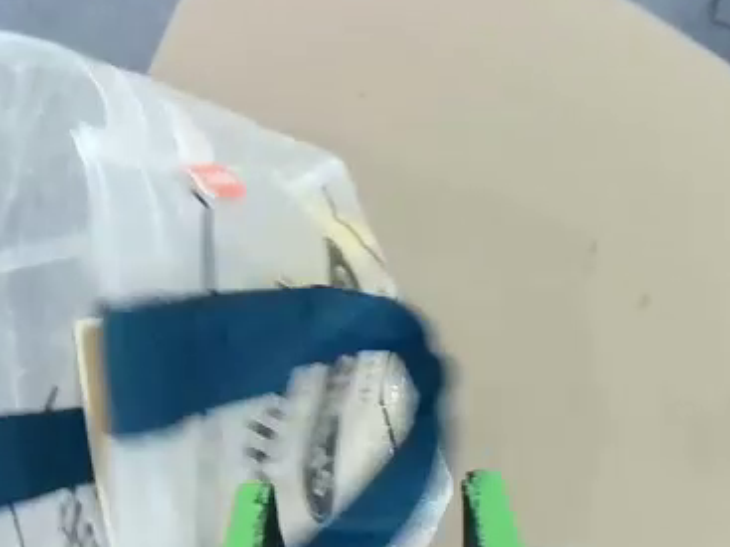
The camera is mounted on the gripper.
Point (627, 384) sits 50.6 centimeters from the camera.
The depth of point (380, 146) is 45.8 centimeters.
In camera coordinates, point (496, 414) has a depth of 49.6 centimeters.
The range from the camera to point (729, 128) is 48.6 centimeters.
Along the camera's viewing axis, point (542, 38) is 46.0 centimeters out.
